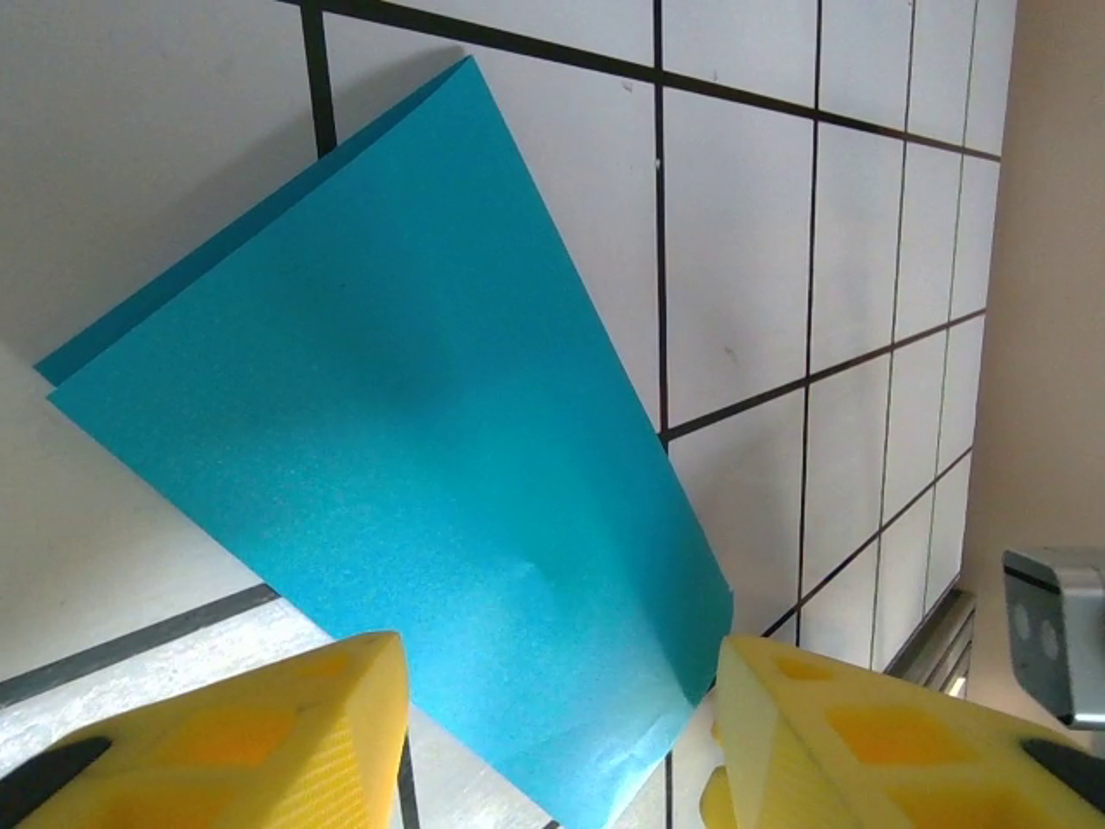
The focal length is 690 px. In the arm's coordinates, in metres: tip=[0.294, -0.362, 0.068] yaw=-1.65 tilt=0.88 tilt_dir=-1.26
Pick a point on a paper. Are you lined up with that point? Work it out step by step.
Paper: at (382, 398)
Spot straight below the gripper: (346, 567)
Offset right in the image ≈ 0.010 m
Offset up in the image ≈ 0.032 m
Image right, in the arm's axes = (cos(yaw), sin(yaw)) = (cos(-1.65), sin(-1.65)) = (-0.079, -0.997)
Image up, in the arm's axes = (-sin(yaw), cos(yaw)) = (0.997, -0.079)
Move = offset right × image right + offset up × image up = 0.010 × (-0.079, -0.997) + 0.032 × (0.997, -0.079) = (0.031, -0.012) m
New position = tip + move = (0.294, -0.362) + (0.031, -0.012) = (0.325, -0.374) m
Length of the move = √(0.031² + (-0.012)²) = 0.033 m
Lined up (within 0.02 m)? 0.033 ≥ 0.02, so no
